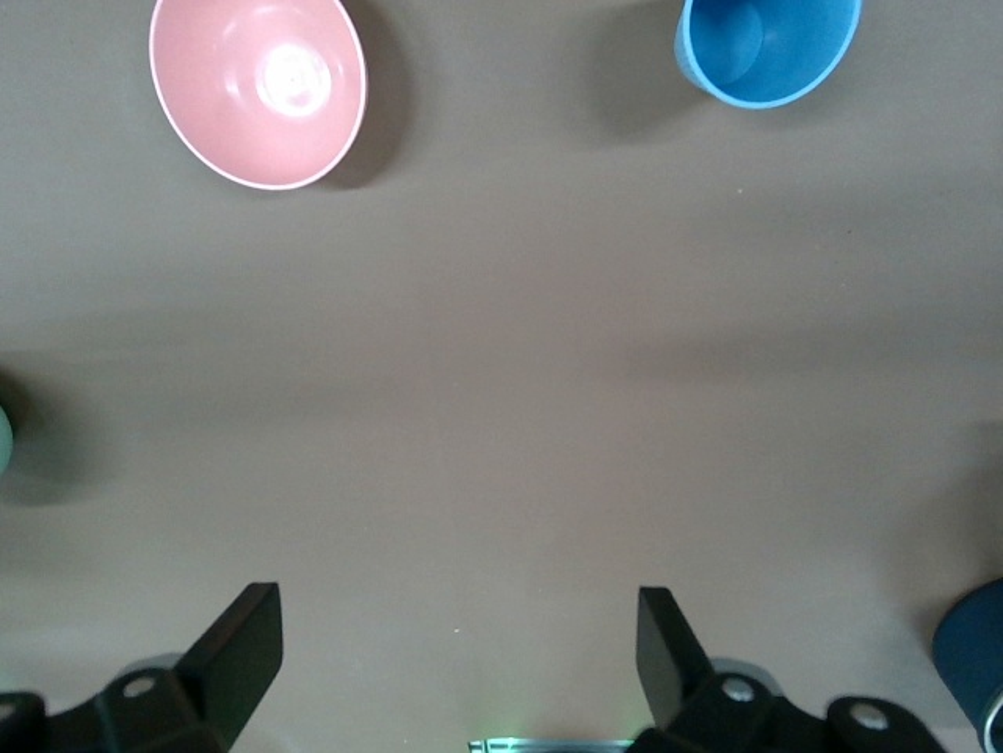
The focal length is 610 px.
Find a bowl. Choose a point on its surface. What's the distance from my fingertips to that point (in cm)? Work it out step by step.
Where the fingertips would meet: pixel (465, 600), depth ≈ 16.4 cm
Bowl: pixel (259, 79), depth ≈ 41.1 cm
Ahead = object depth − fingertip depth = 41.1 − 16.4 = 24.7 cm
Right of the fingertips ≈ -15.8 cm
Down from the fingertips ≈ -26.5 cm
Total distance = √(ahead² + right² + down²) = √(24.7² + (-15.8)² + (-26.5)²) = 39.5 cm
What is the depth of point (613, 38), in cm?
39.4
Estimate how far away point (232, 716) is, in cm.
12.3
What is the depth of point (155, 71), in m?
0.374
